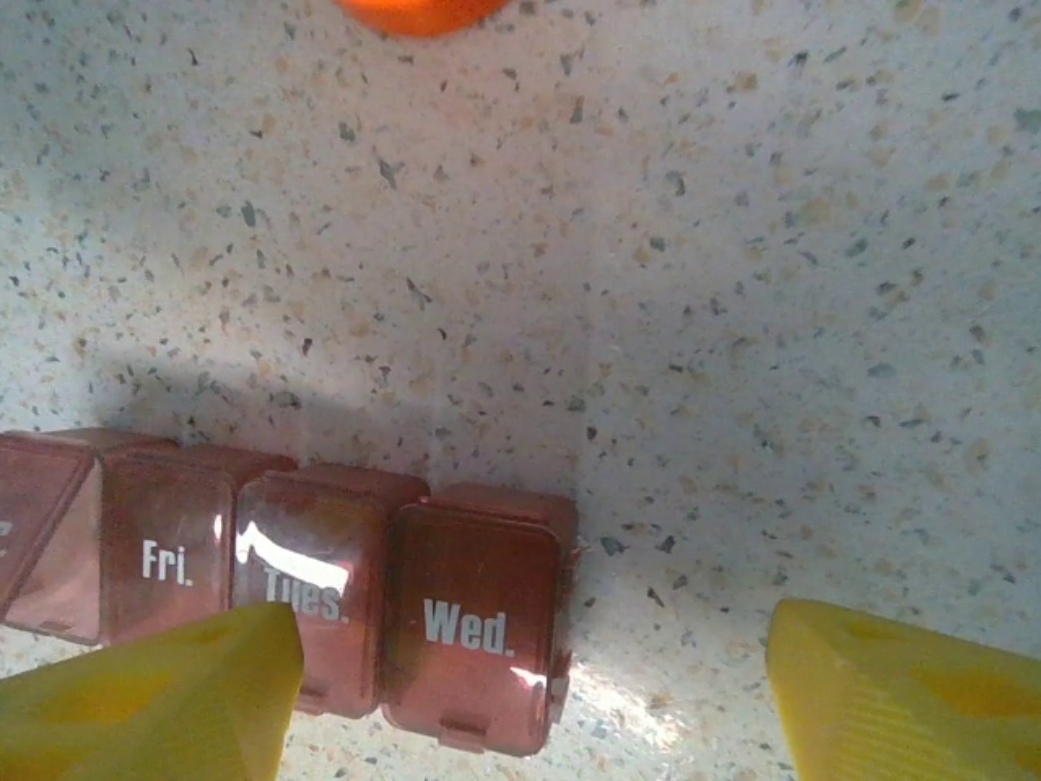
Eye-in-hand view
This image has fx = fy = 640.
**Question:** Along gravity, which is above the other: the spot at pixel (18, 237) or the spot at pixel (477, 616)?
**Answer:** spot at pixel (477, 616)

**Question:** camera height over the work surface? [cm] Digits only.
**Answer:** 11.5

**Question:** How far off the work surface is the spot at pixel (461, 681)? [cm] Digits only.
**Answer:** 2.1

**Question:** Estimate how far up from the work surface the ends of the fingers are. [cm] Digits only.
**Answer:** 2.7

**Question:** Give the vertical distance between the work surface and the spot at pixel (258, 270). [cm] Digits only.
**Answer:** 0.0

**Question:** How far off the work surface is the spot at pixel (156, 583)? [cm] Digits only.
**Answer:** 2.3

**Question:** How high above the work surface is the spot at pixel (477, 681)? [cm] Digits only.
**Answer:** 2.1

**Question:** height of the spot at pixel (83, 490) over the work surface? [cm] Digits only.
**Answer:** 2.3

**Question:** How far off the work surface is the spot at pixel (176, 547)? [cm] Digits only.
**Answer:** 2.3

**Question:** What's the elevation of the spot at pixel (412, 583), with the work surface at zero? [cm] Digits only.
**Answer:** 2.1

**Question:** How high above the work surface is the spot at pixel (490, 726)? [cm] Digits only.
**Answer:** 1.9

